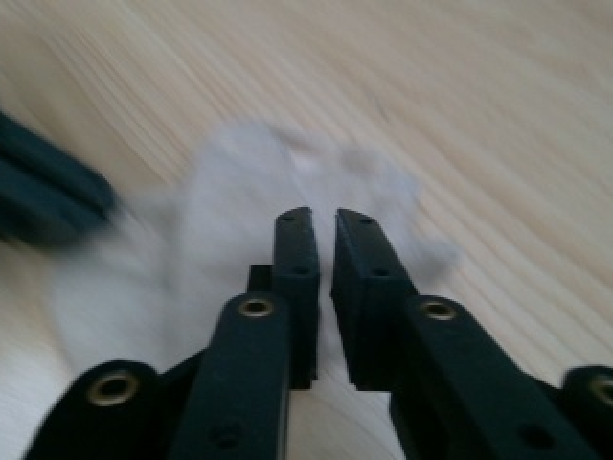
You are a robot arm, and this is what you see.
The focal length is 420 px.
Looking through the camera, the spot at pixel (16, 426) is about 10 cm away.
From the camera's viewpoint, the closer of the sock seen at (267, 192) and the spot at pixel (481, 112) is the sock seen at (267, 192).
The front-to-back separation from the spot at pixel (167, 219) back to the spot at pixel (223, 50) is 5 cm.
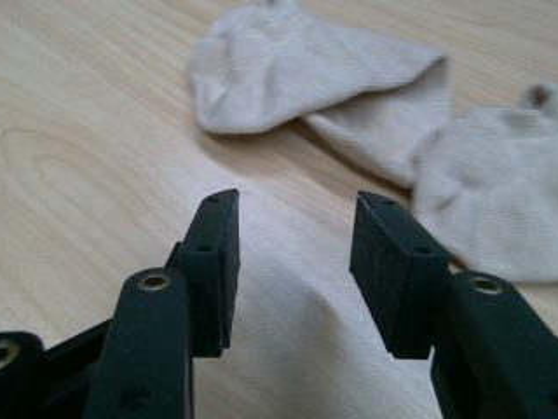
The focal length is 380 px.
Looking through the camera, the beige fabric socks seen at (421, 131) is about 16 cm away.
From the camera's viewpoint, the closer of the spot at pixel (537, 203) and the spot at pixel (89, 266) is the spot at pixel (89, 266).
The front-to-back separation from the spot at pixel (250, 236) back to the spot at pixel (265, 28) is 5 cm.
